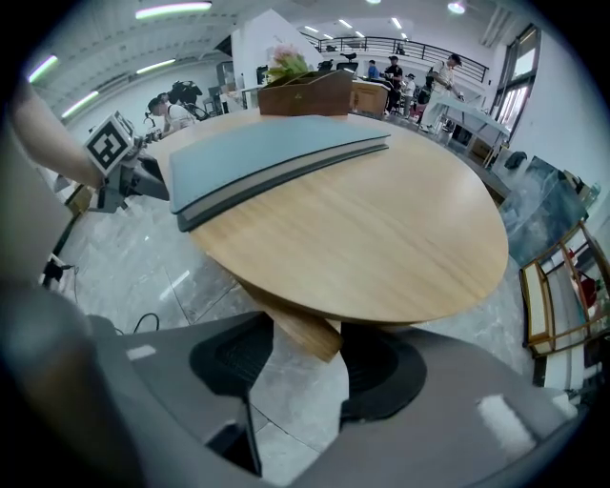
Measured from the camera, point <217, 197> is 0.064 metres away.
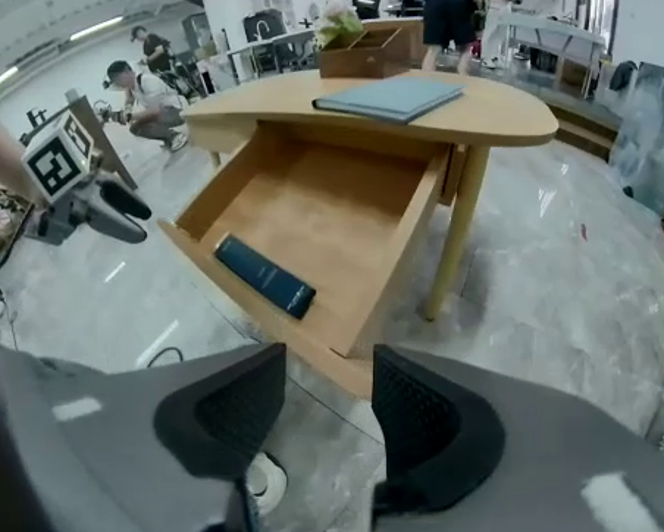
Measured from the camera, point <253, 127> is 0.364 metres away.
